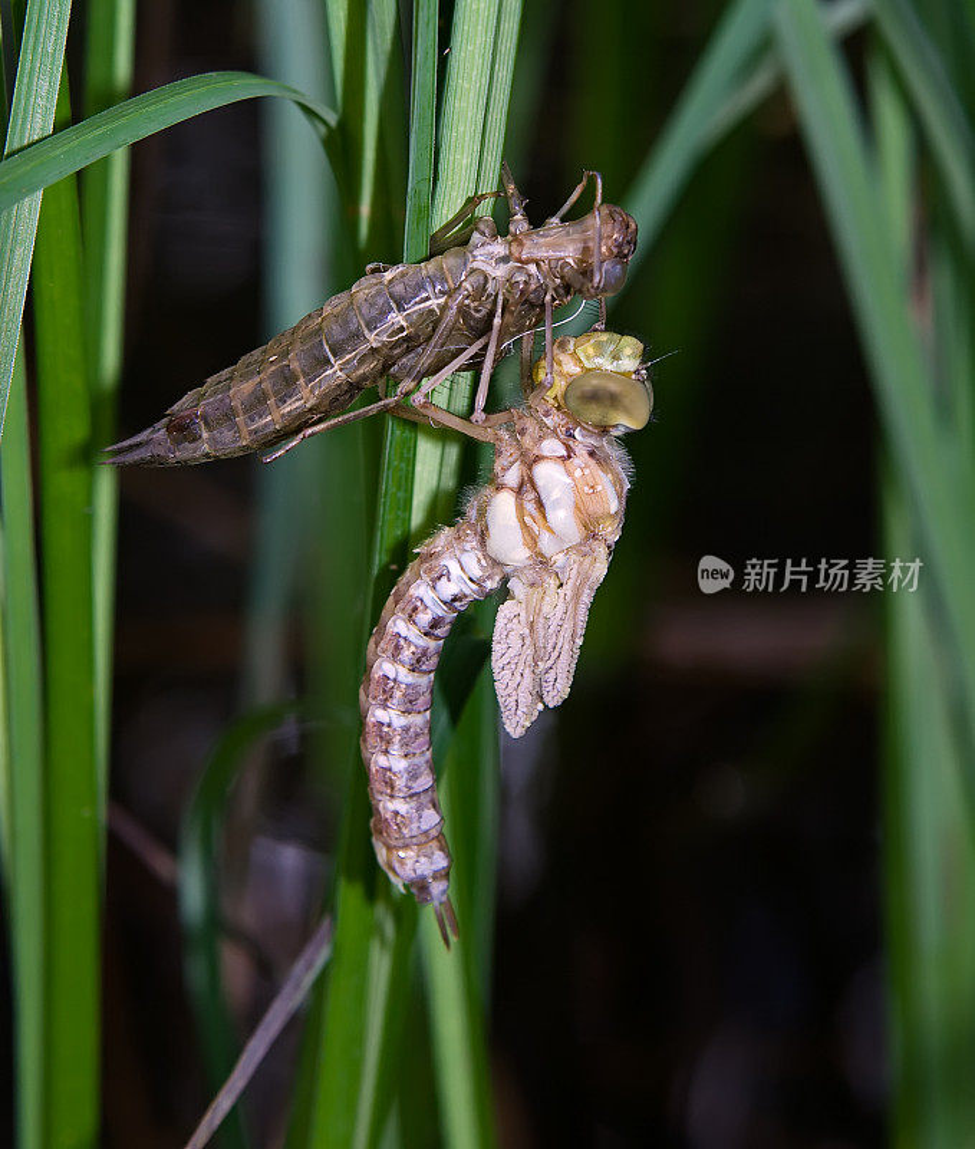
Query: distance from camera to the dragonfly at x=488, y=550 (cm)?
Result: The depth is 12.7 cm.
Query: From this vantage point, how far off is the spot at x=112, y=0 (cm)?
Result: It's 12.7 cm away.
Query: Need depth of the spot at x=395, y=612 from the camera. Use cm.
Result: Around 12.4 cm.
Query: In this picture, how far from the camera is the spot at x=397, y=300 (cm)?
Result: About 12.6 cm.
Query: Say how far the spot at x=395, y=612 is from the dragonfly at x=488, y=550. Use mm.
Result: Around 9 mm, point to point.
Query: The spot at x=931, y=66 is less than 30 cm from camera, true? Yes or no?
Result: yes
